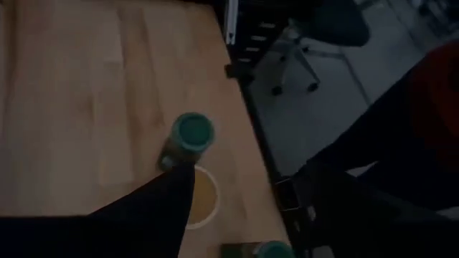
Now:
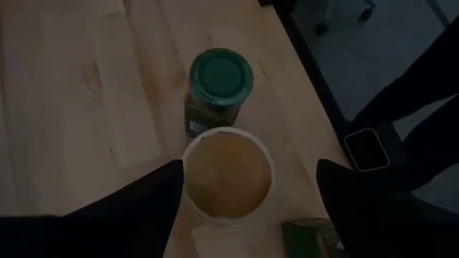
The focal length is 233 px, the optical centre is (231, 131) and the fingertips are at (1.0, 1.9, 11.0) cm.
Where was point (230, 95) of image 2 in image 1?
[198, 145]
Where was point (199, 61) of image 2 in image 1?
[180, 120]
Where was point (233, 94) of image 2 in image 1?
[200, 144]
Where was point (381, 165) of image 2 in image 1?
[295, 207]
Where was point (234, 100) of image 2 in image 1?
[200, 148]
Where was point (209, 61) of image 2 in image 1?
[187, 120]
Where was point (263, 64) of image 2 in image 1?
[222, 122]
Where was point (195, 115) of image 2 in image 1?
[170, 153]
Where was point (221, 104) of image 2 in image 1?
[191, 150]
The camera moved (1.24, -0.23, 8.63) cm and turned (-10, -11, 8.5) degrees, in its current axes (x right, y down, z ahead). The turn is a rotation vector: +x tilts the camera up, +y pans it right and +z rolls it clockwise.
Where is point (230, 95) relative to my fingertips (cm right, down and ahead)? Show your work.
In image 1: (198, 145)
Lens distortion: small
Without the rotation = (198, 145) rotated by (10, 11, -8.5) degrees = (242, 106)
Disparity in x = 242 - 230 = 12 px
Pixels from centre = 242 - 231 = 11 px
Depth = (focal length * move right - pixels from centre * move ahead) / disparity = (233 * 1.24 - 11 * 8.63) / 12 = (288.92 - 94.93) / 12 = 193.99 / 12 = 16.2 cm
Right of the camera = (x - centre x) * depth / focal length = (230 - 231) * 16.2 / 233 = -0.1 cm
Down from the camera = (y - centre y) * depth / focal length = (95 - 131) * 16.2 / 233 = -2.5 cm
From the fingertips = (right, down, depth) - fingertips = (-0.1, -2.5, 16.2) - (1.0, 1.9, 11.0) = (-1.1, -4.4, 5.2) cm
Between the fingers? no
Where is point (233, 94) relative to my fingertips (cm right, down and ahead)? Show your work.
In image 1: (200, 144)
Lens distortion: small
Without the rotation = (200, 144) rotated by (10, 11, -8.5) degrees = (244, 104)
Disparity in x = 244 - 233 = 11 px
Pixels from centre = 244 - 231 = 13 px
Depth = (focal length * move right - pixels from centre * move ahead) / disparity = (233 * 1.24 - 13 * 8.63) / 11 = (288.92 - 112.19) / 11 = 176.73 / 11 = 16.1 cm
Right of the camera = (x - centre x) * depth / focal length = (233 - 231) * 16.1 / 233 = 0.1 cm
Down from the camera = (y - centre y) * depth / focal length = (94 - 131) * 16.1 / 233 = -2.6 cm
From the fingertips = (right, down, depth) - fingertips = (0.1, -2.6, 16.1) - (1.0, 1.9, 11.0) = (-0.9, -4.5, 5.1) cm
Between the fingers? no
